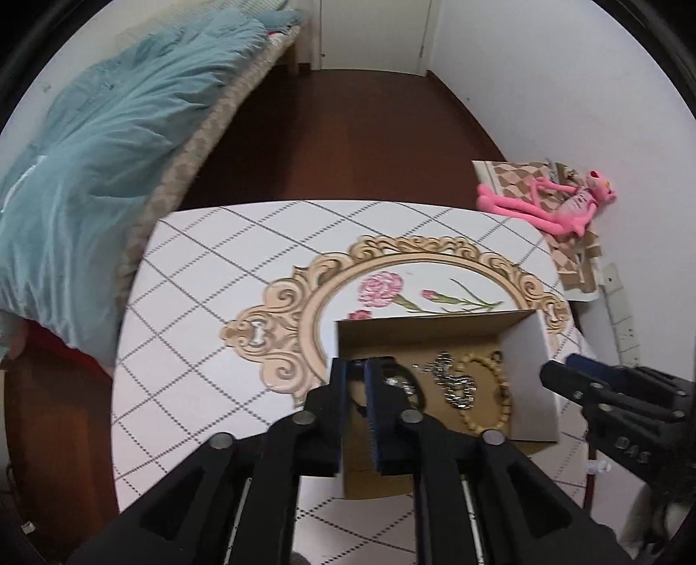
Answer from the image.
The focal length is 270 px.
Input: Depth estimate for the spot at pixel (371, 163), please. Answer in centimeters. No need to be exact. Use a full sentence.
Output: Seen from the camera, the spot at pixel (371, 163) lies at a depth of 101 cm.
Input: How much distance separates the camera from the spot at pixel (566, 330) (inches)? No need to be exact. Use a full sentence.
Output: The spot at pixel (566, 330) appears at a camera distance of 10 in.
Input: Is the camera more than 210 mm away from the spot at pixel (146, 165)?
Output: yes
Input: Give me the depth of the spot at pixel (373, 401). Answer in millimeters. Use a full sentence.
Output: The distance between the lens and the spot at pixel (373, 401) is 91 mm.
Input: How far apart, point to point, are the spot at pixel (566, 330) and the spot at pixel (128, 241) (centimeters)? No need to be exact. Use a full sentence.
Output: Measured in 3D, the distance from the spot at pixel (566, 330) to the spot at pixel (128, 241) is 60 cm.
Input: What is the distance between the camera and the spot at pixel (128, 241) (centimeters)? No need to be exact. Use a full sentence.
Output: Relative to the camera, the spot at pixel (128, 241) sits at a depth of 27 cm.
